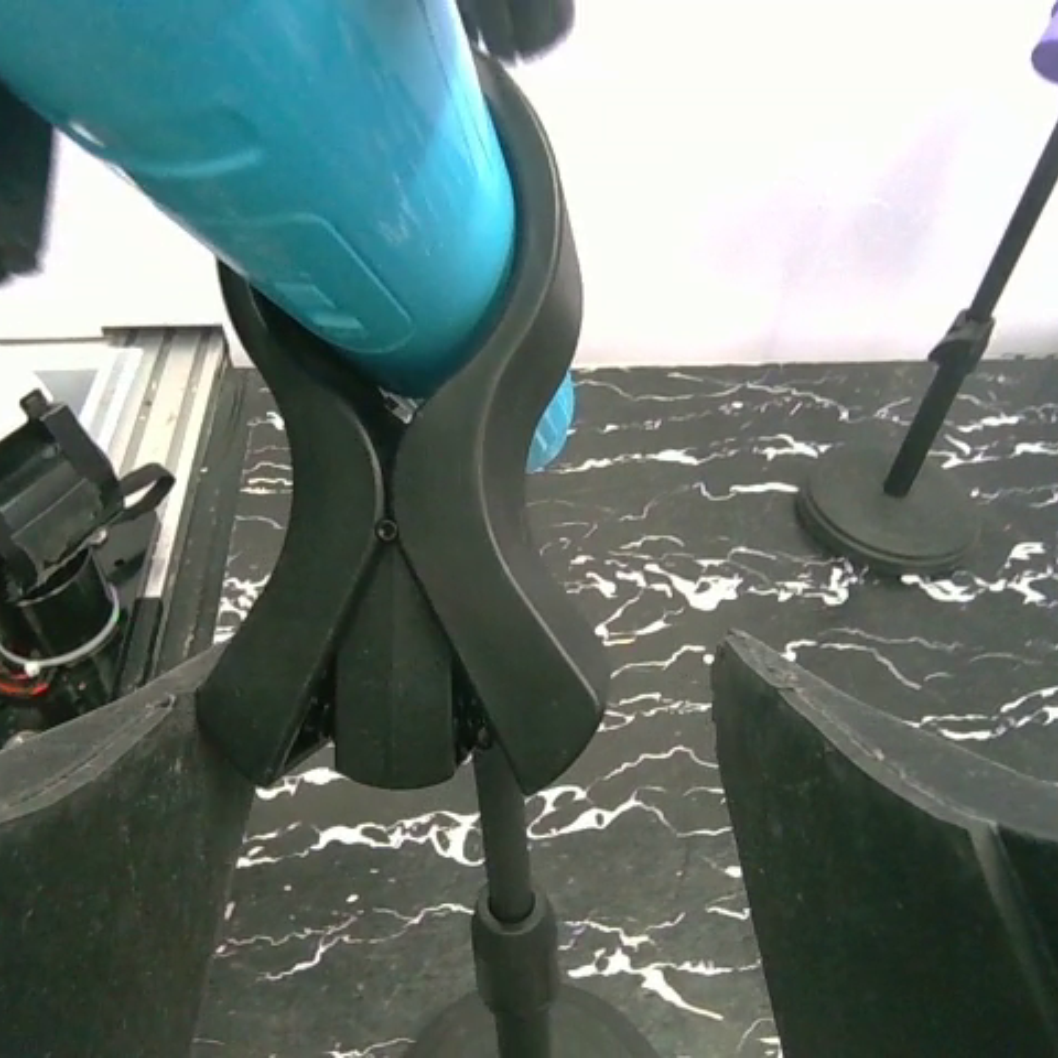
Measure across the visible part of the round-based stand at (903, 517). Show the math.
Real size ≈ 10.5 cm
Edges: (812, 475), (968, 548)
Size in pixels = sqrt((968 - 812)^2 + (548 - 475)^2) = 172 px
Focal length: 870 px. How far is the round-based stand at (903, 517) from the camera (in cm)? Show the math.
Depth = focal length * real size / size in pixels = 870 * 10.5 / 172 = 53.1 cm
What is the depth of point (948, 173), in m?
0.651
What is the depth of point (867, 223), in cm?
67.6
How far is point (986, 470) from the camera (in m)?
0.613
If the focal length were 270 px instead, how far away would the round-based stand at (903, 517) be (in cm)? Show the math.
Depth = focal length * real size / size in pixels = 270 * 10.5 / 172 = 16.5 cm
